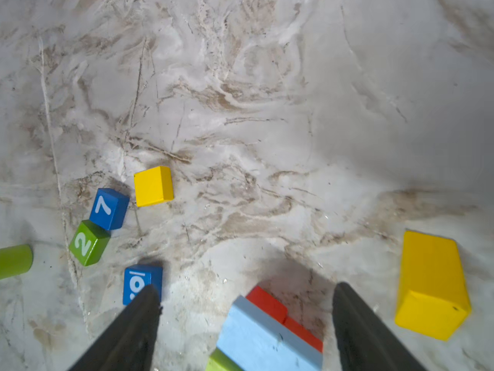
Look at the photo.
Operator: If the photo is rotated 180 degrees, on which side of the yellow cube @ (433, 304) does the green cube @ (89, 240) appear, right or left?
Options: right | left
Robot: right
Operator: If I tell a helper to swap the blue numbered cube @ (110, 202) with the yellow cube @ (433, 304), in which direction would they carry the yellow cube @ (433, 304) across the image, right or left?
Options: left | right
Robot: left
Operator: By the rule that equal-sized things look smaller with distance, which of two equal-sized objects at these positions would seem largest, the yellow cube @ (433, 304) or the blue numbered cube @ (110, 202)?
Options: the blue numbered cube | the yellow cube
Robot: the yellow cube
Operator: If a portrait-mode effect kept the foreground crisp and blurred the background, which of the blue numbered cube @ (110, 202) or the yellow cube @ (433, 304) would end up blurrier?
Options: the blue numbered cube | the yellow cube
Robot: the blue numbered cube
